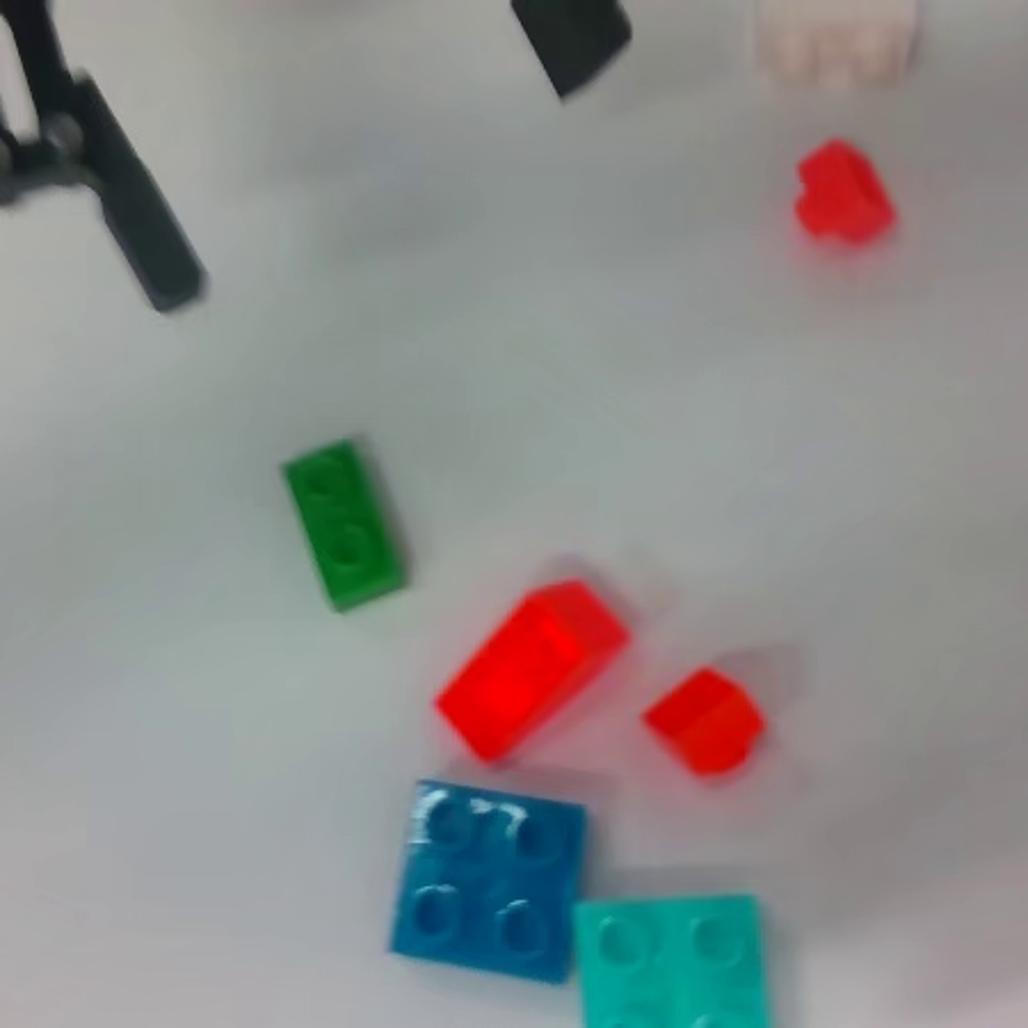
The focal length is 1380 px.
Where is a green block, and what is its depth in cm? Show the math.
Pixel: (677, 994)
Edges: (584, 1000), (766, 988)
Apparent size = √((766 − 584)² + (1000 − 988)²) = 182 px
Physical size ≈ 3.0 cm
Depth = focal length × physical size / apparent size = 1380 × 3.0 / 182 = 22.7 cm
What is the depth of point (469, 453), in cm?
28.3
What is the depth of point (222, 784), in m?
0.27
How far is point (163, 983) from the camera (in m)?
0.26
